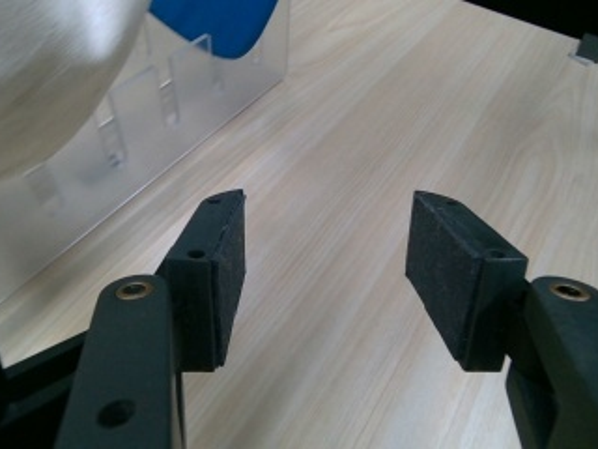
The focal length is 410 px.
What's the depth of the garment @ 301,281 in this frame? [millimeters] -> The camera can't see the garment from here.
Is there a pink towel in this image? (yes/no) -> No
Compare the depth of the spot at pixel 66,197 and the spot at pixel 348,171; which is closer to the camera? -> Checking the spot at pixel 66,197 against the spot at pixel 348,171, the one with less depth is the spot at pixel 66,197.
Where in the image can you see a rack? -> 185,79
